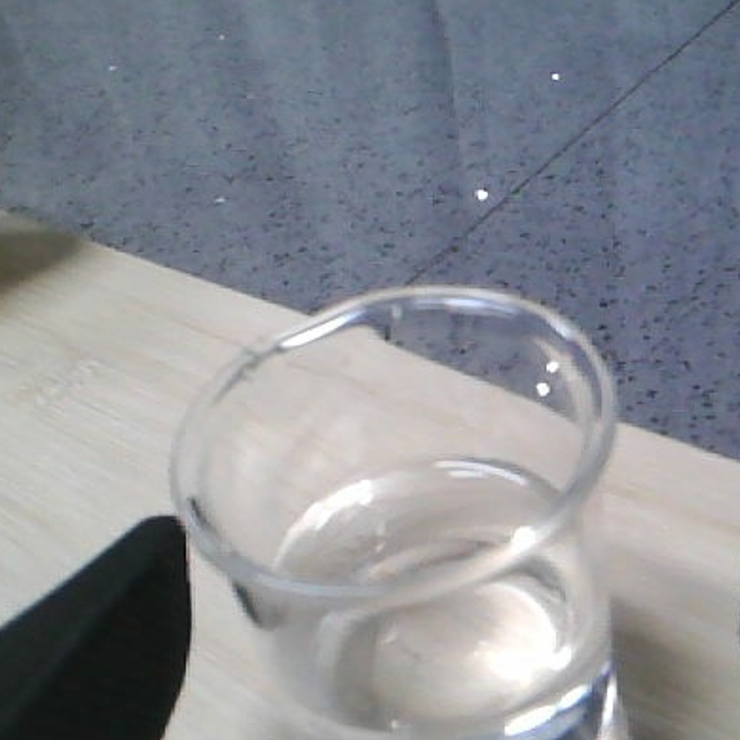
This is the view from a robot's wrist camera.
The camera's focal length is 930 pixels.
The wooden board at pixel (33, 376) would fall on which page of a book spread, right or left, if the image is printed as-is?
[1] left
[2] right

[1] left

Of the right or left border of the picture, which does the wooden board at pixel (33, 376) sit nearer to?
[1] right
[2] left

[2] left

